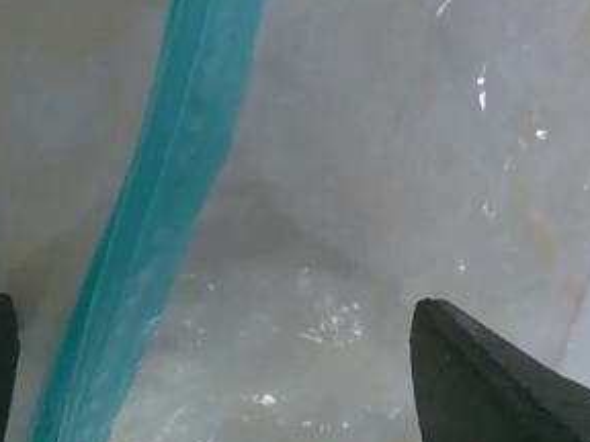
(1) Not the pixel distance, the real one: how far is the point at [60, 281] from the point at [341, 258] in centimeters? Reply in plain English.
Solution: They're about 5.1 centimeters apart.
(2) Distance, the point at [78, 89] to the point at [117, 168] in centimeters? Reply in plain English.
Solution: Approximately 1.5 centimeters.
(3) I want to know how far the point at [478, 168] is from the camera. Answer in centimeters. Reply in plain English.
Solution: Depth: 16.7 centimeters.
